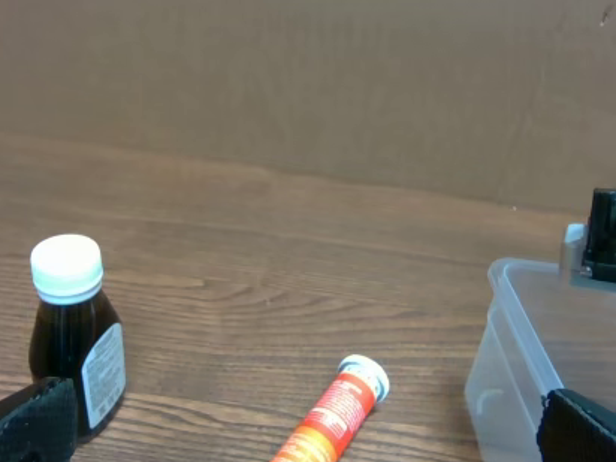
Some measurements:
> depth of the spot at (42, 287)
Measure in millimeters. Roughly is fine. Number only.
215
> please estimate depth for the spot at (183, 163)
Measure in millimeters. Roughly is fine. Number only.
596
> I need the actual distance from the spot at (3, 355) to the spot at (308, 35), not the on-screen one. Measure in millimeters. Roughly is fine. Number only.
424
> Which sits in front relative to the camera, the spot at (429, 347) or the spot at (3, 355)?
spot at (3, 355)
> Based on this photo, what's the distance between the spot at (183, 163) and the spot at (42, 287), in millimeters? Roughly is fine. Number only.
398
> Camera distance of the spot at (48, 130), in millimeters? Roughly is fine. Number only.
610
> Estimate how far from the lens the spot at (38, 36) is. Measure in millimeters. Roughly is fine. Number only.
555
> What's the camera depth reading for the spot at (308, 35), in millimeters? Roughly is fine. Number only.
538
